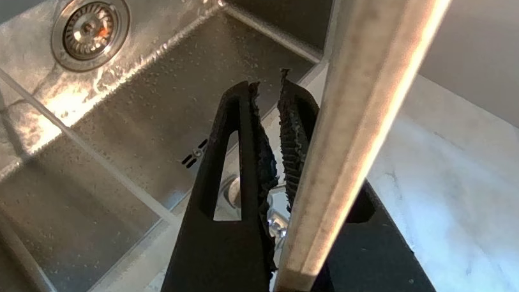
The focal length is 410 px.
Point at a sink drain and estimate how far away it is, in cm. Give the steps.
Position in the image: (90, 29)
Endpoints: (54, 54), (125, 6)
Size in the image = sqrt((125 - 54)^2 + (54 - 6)^2) = 86 px
Actual size: about 11.2 cm
Distance from the camera = focal length * actual size / size in the image = 410 * 11.2 / 86 = 53.4 cm
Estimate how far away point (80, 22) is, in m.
0.513
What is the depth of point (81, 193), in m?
0.527
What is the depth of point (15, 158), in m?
0.536
